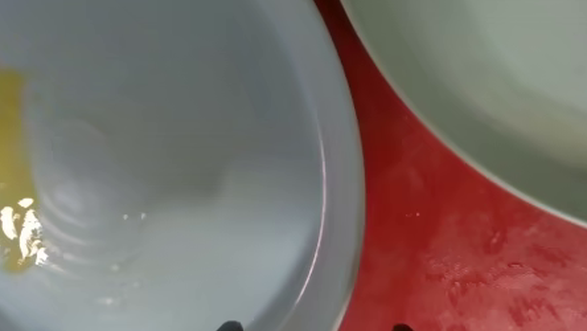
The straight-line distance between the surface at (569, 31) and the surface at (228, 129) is 9 centimetres.
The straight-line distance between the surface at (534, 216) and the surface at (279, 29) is 8 centimetres.
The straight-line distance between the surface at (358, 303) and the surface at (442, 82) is 7 centimetres.
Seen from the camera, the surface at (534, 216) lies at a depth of 11 centimetres.
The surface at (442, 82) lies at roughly 11 centimetres from the camera.
